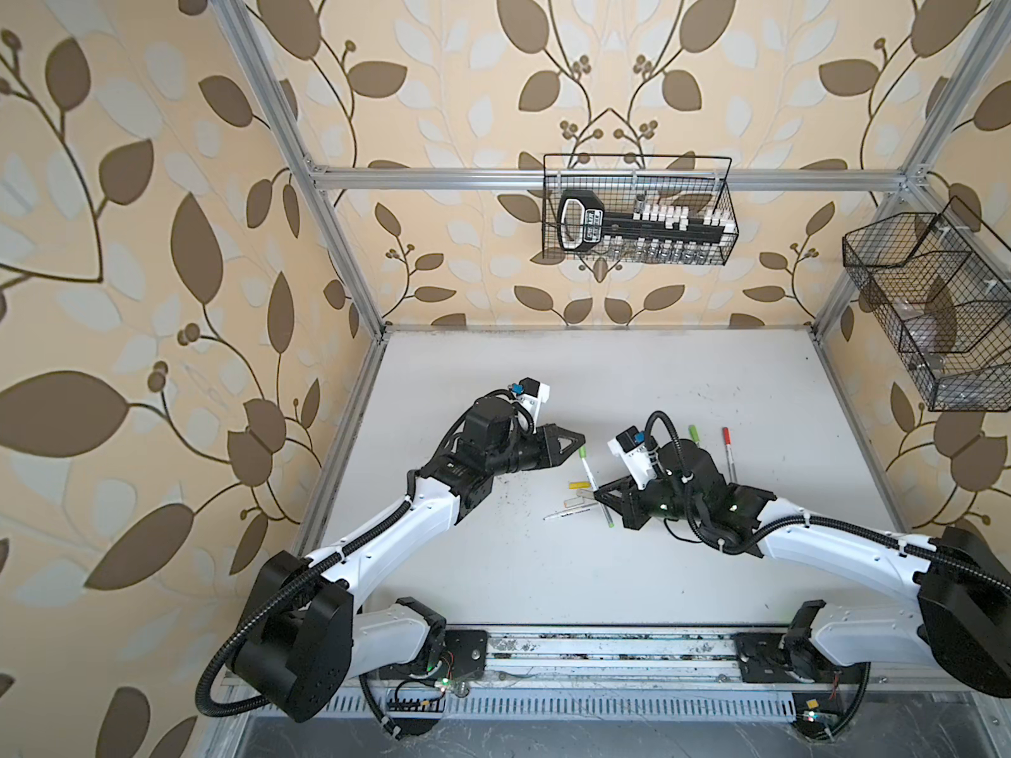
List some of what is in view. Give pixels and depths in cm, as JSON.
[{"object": "side wire basket", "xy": [936, 297], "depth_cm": 82.7}, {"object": "black tool with sockets", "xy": [584, 221], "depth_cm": 85.6}, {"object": "rear wire basket", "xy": [599, 208], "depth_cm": 83.8}]
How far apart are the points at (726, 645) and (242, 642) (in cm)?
68.1
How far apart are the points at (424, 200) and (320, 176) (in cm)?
20.4
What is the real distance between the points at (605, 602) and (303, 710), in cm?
52.8
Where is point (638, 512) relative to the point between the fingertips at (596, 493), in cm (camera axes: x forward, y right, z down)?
-8.5, 6.0, 0.8
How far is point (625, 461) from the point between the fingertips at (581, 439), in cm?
10.6
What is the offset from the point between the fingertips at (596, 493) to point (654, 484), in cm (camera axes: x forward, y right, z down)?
-8.3, 8.5, -3.4
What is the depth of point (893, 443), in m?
0.988
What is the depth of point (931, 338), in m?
0.810
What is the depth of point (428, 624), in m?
0.651
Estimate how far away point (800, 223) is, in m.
1.033
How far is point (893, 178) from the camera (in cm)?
93.6
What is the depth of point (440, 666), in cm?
73.8
